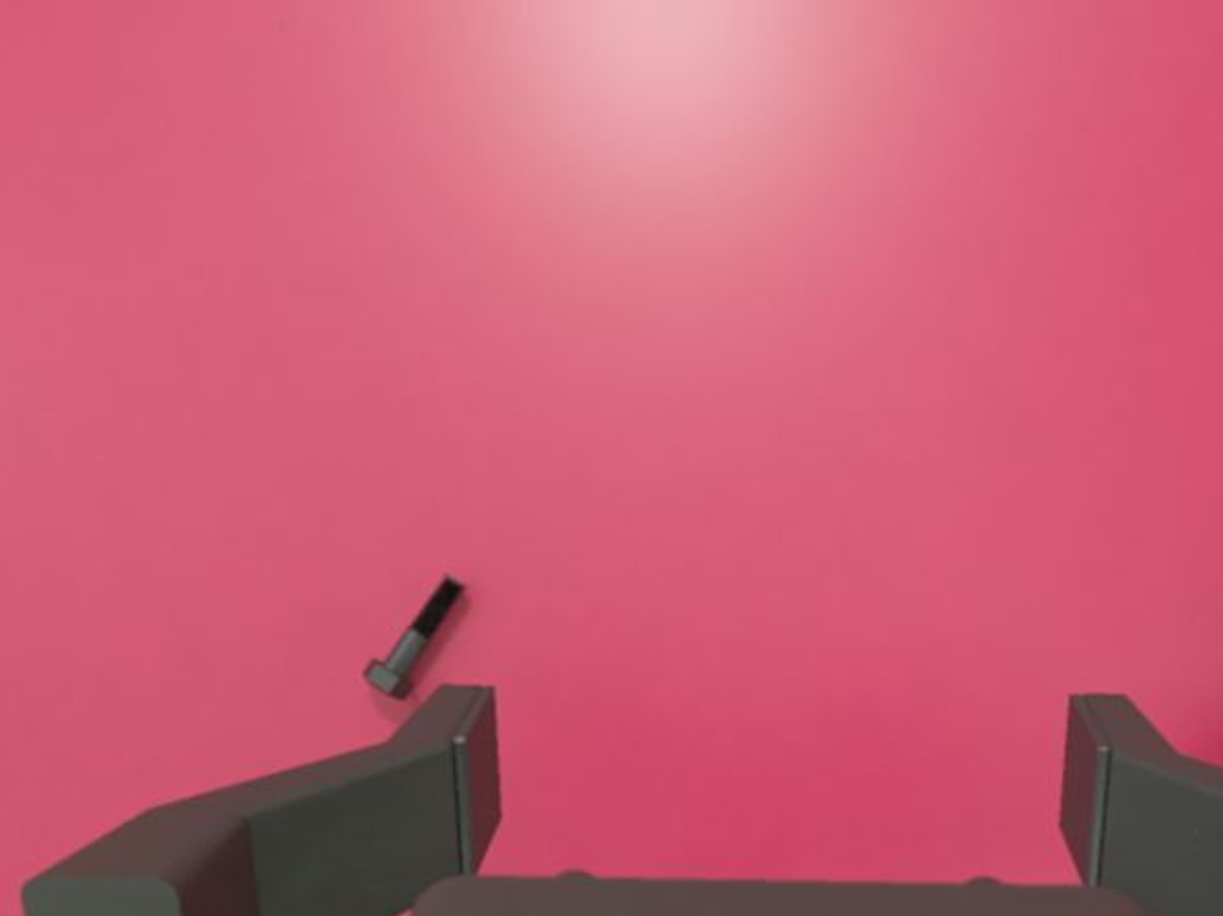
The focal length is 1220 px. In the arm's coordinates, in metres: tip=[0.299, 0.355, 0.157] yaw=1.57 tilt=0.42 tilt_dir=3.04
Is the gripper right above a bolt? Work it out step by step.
Bolt: pixel (412, 643)
Spot straight below the gripper: (765, 735)
Gap right in the image ≈ -0.062 m
Gap up in the image ≈ 0.015 m
Image right, in the arm's axes = (cos(yaw), sin(yaw)) = (cos(1.57), sin(1.57)) = (0.001, 1.000)
Image up, in the arm's axes = (-sin(yaw), cos(yaw)) = (-1.000, 0.001)
Move = gap right * image right + gap up * image up = -0.062 * (0.001, 1.000) + 0.015 * (-1.000, 0.001) = (-0.015, -0.062) m
Target = tip + move = (0.299, 0.355) + (-0.015, -0.062) = (0.284, 0.293) m
Distance to move = sqrt((-0.015)^2 + (-0.062)^2) = 0.064 m
Lined up (within 0.02 m)? 0.064 >= 0.02, so no
